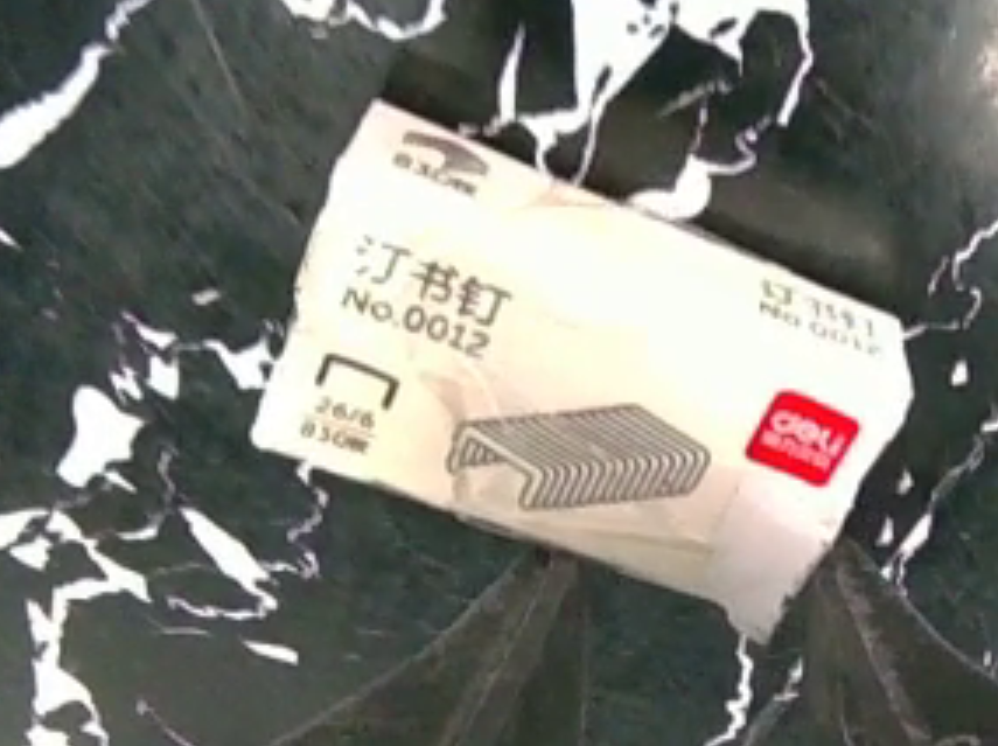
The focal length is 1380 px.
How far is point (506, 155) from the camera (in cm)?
12.9
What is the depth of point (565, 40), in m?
0.123
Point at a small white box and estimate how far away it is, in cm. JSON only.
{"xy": [520, 355], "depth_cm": 12.3}
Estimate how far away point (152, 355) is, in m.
0.145
